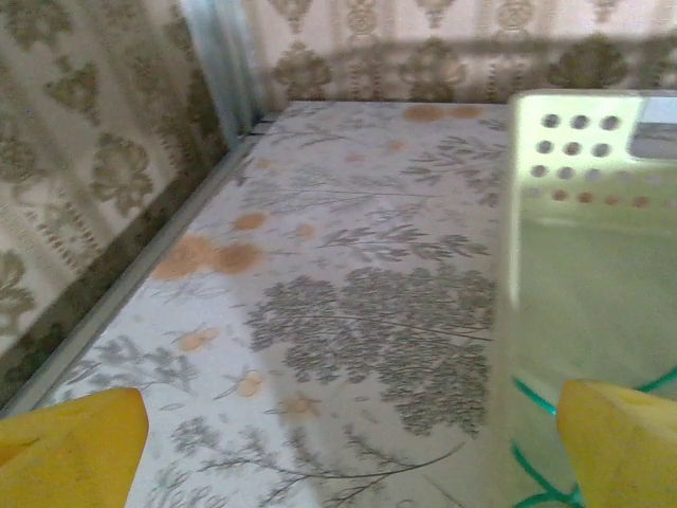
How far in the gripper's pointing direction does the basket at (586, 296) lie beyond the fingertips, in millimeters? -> 119 mm.
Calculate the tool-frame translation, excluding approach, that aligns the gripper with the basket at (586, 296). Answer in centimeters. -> Right 12.9 cm, down 4.4 cm.
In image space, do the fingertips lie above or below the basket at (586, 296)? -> Below.
